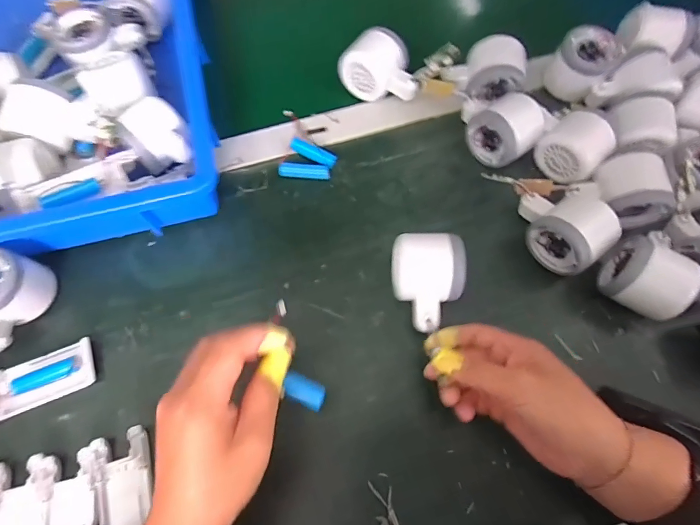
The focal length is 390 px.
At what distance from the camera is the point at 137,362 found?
34.2cm

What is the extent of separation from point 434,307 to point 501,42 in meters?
0.291

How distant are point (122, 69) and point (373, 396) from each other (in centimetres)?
39.5

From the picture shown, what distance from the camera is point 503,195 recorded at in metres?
0.394

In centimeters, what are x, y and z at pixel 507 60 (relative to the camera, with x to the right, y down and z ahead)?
(16.5, -21.1, 40.5)

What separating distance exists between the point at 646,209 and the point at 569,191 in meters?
0.065

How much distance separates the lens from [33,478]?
0.302 meters

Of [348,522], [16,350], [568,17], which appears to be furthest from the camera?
[568,17]

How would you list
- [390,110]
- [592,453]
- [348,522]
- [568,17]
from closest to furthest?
[592,453], [348,522], [390,110], [568,17]

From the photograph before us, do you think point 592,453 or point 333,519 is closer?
point 592,453

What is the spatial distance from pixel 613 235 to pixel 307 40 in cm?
58.6

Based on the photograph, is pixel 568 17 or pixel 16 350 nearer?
pixel 16 350

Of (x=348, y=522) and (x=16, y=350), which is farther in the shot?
(x=16, y=350)

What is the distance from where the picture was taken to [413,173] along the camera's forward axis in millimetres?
414

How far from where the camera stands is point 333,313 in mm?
356

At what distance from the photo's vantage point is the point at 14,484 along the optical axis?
30.3 cm

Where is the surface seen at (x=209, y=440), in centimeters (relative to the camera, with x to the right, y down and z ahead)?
(-7.8, 9.9, 21.6)

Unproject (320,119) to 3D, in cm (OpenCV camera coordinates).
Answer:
(-3.3, -16.1, 43.5)

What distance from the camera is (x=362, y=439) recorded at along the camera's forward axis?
0.322 m

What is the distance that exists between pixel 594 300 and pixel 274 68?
58.4 cm

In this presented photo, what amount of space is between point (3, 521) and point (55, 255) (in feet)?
0.724

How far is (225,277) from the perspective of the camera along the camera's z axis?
374 millimetres

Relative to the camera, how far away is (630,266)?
32.8cm
